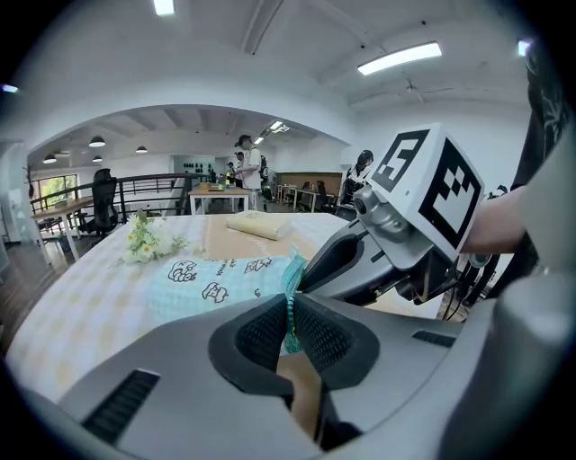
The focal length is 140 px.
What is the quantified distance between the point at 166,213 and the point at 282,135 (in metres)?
5.014

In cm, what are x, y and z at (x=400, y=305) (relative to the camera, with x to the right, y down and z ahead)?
(23.7, 16.1, 21.6)

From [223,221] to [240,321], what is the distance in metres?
0.588

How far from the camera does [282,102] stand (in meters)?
2.136

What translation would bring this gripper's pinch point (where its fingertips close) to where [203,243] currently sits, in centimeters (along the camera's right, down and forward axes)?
(-26.5, -1.1, 26.9)

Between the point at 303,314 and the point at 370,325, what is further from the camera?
the point at 303,314

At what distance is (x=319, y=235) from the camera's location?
1.783ft

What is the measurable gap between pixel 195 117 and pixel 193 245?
524.0 cm

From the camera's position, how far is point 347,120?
114.32 inches

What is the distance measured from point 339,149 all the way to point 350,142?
0.449m

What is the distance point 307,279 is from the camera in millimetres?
154

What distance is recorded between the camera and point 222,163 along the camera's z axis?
4753 mm

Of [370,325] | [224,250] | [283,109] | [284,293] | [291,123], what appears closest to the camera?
[370,325]

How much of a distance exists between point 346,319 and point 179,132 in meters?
6.467

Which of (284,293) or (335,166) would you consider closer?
(284,293)

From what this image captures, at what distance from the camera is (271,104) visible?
2.078 m

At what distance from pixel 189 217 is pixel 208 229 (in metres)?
0.202

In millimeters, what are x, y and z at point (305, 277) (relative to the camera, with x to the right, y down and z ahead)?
(21, 58, 158)

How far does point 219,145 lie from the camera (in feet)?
14.683

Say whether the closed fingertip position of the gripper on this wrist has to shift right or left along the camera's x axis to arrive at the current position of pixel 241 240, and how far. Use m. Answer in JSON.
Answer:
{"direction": "left", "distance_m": 0.158}

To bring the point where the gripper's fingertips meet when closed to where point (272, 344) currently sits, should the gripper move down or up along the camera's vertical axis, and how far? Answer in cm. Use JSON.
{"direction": "down", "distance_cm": 2.9}

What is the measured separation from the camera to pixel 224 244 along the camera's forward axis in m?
0.388

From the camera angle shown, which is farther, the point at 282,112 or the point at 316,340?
the point at 282,112

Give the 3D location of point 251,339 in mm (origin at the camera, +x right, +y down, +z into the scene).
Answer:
(-20, 62, 63)

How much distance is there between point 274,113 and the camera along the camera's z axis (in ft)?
7.123

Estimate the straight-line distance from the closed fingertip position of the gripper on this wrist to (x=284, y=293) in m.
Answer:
0.011

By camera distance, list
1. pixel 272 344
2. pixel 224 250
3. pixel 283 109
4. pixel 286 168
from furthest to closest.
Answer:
pixel 286 168 → pixel 283 109 → pixel 224 250 → pixel 272 344
